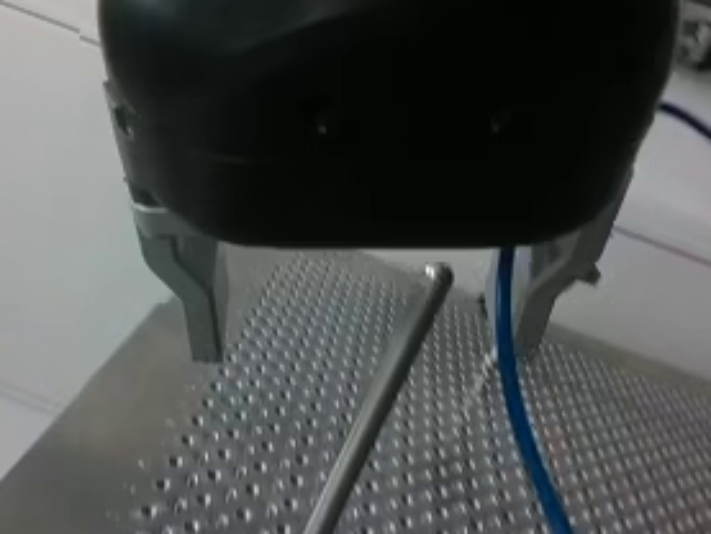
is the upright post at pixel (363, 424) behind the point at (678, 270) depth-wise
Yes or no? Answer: No
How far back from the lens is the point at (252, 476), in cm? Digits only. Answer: 38.3
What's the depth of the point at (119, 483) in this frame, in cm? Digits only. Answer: 34.3
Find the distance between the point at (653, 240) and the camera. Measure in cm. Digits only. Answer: 120.0
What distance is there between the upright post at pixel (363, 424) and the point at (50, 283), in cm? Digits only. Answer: 115.0
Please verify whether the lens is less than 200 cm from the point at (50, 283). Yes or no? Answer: Yes
